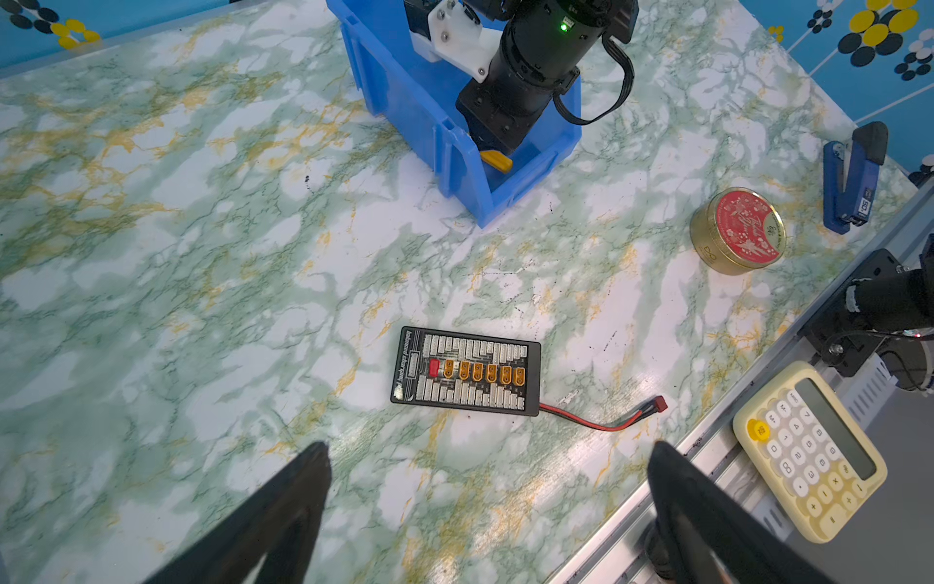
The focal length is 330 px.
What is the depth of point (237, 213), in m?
0.35
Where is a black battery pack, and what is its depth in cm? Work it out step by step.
Position in the image: (455, 370)
Edges: (395, 364), (539, 377)
Size in the image = sqrt((539 - 395)^2 + (377 - 364)^2) = 145 px
Physical size ≈ 14.3 cm
Distance from the camera = focal length * physical size / size in the image = 330 * 14.3 / 145 = 32.5 cm
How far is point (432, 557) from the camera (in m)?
0.29
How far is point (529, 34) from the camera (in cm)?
22.5
